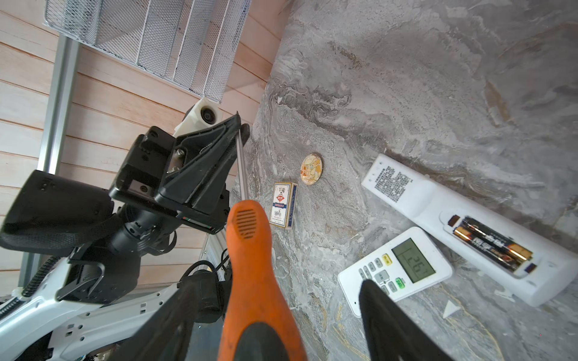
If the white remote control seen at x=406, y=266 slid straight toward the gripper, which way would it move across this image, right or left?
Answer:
Left
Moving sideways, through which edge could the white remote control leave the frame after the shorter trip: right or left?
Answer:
Right
